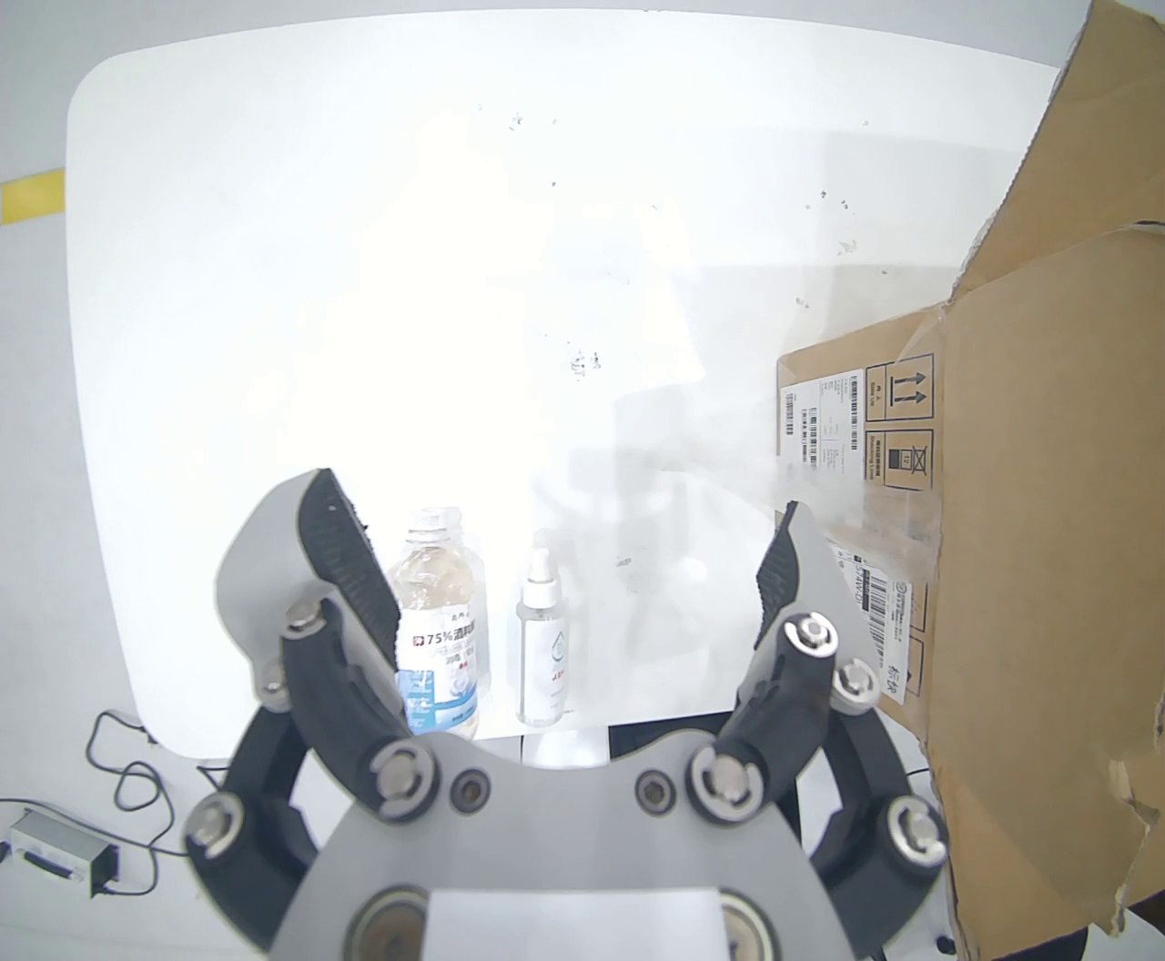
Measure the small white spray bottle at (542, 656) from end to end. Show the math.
True size ~ 14.1 cm
Edges: (542, 547), (542, 726)
Size in the image = 726 - 547 = 179 px
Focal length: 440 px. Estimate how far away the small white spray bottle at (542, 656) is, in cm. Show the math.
Distance from the camera = focal length * true size / size in the image = 440 * 14.1 / 179 = 34.7 cm
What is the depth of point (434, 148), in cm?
32.3
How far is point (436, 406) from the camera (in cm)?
34.2
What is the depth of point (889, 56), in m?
0.340
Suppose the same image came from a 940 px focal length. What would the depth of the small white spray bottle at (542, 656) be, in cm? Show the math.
Distance from the camera = focal length * true size / size in the image = 940 * 14.1 / 179 = 74.0 cm
